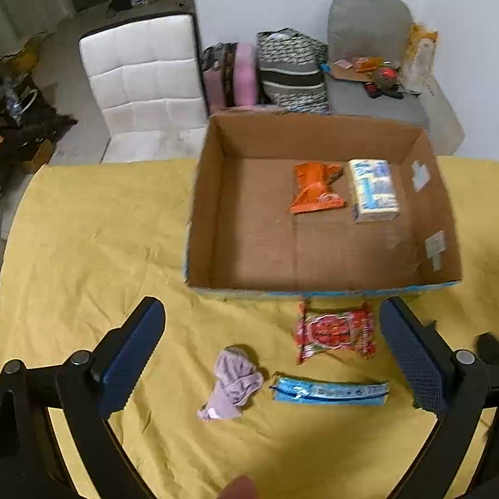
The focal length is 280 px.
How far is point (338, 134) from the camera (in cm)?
38.4
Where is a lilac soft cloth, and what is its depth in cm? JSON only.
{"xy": [240, 378], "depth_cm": 28.4}
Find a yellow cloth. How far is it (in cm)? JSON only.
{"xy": [96, 239], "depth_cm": 38.1}
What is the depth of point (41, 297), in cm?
33.2
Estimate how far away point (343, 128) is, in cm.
37.4
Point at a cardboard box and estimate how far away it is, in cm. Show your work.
Pixel: (247, 243)
Edges: (322, 294), (326, 115)
Apparent size = sqrt((326 - 322)^2 + (294 - 115)^2) = 179 px
Actual size: about 24.4 cm
Depth = focal length * actual size / apparent size = 280 * 24.4 / 179 = 38.2 cm
